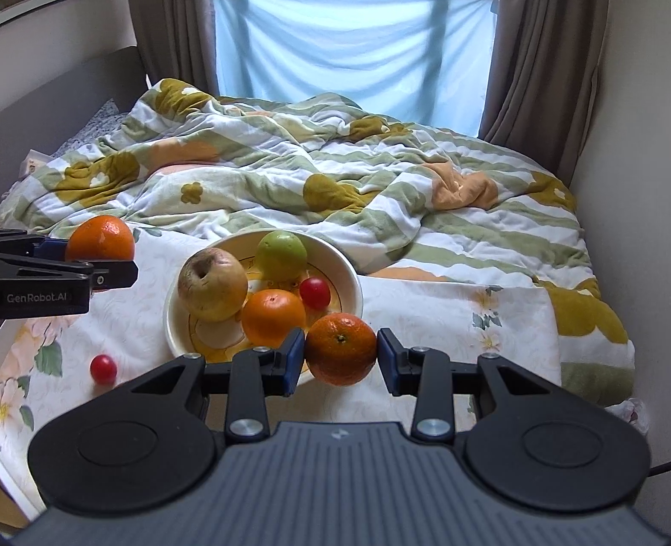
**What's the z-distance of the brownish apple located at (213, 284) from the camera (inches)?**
Close to 10.6 inches.

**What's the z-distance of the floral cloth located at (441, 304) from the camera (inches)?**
Close to 13.3 inches.

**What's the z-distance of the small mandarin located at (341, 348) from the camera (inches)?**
Close to 5.0 inches.

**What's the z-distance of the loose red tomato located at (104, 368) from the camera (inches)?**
Close to 9.6 inches.

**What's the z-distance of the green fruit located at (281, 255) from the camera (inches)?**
Close to 12.5 inches.

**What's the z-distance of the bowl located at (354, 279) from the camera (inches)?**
Close to 12.3 inches.

